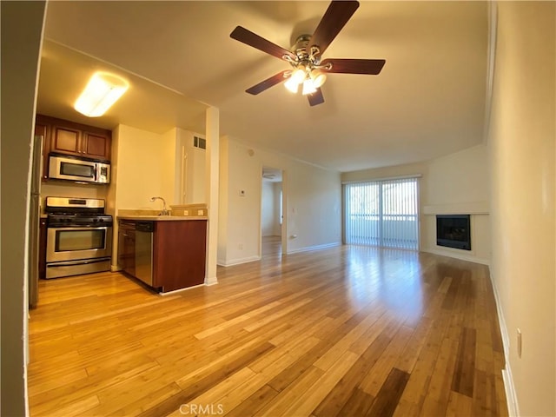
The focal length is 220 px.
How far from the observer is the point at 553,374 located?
65cm

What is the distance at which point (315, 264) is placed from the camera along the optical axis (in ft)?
14.3

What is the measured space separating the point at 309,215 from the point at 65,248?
498 centimetres

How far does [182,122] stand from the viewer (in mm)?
3682

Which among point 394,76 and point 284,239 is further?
point 284,239

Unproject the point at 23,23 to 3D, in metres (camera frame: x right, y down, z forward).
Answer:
(-0.63, -0.46, 0.56)

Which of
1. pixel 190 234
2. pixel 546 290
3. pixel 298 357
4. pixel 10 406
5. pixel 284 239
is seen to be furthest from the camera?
pixel 284 239

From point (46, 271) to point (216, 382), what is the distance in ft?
11.0

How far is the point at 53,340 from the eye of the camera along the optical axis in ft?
5.47

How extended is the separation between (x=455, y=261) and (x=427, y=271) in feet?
4.33

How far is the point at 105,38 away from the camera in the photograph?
1.87m

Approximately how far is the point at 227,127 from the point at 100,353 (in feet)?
10.8

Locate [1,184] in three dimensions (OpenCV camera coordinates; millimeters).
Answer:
(-678, -59, 548)

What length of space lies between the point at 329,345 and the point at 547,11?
1.93 meters

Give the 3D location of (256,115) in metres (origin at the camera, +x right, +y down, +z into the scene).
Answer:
(-0.31, -1.37, 3.28)

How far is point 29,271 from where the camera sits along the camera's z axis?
2.15 m

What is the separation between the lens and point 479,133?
12.8 ft

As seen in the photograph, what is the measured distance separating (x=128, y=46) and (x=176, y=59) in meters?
0.39

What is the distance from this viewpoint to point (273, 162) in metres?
5.17

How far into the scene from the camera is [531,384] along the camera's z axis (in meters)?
0.85

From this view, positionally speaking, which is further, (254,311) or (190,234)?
(190,234)

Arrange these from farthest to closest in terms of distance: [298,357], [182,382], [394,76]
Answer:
[394,76] → [298,357] → [182,382]
